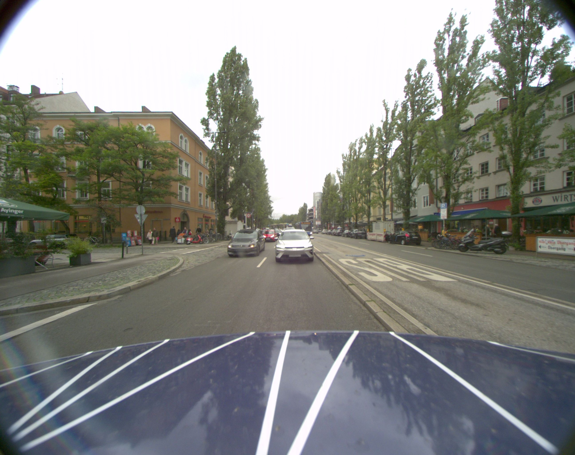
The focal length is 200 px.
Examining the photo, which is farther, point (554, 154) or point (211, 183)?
point (211, 183)

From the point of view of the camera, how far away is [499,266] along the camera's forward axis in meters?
9.01

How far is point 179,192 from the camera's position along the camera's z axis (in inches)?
1179

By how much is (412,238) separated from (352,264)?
14.2m

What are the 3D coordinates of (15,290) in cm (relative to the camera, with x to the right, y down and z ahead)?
(-763, 170, 565)

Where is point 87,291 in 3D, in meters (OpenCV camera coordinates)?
(-5.50, 1.69, 5.53)

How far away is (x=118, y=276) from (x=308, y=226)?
1485 inches

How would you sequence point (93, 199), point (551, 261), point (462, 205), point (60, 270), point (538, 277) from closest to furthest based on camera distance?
point (538, 277) < point (60, 270) < point (551, 261) < point (93, 199) < point (462, 205)

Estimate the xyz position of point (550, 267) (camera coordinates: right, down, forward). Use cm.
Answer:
(1126, 163, 868)

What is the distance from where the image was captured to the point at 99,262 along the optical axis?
10.3 meters

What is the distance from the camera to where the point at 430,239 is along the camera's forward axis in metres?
22.2

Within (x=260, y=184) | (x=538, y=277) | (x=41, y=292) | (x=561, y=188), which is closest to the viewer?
(x=41, y=292)

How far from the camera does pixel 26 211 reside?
7.30 meters

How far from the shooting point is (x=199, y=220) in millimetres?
36905

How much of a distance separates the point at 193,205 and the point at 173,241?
11.5 m

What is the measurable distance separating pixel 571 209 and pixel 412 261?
10721 millimetres

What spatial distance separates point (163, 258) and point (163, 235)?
18282 mm

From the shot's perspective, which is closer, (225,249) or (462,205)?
(225,249)

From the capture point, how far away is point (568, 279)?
6.70 metres

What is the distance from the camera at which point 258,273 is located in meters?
7.79

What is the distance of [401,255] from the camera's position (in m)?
12.5

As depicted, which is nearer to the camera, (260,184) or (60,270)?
(60,270)

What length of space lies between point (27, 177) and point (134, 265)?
28318mm
